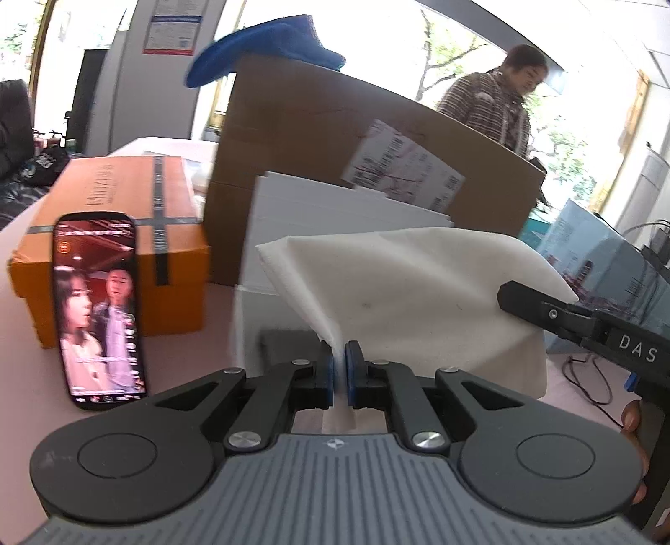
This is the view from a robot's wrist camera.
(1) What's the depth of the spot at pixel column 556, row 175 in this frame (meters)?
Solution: 3.100 meters
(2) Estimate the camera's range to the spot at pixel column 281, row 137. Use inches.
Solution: 11.6 inches
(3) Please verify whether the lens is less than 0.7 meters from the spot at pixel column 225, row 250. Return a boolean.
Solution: True
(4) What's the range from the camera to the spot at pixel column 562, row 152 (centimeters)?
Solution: 293.4 centimeters
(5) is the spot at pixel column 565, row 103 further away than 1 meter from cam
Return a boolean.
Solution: True
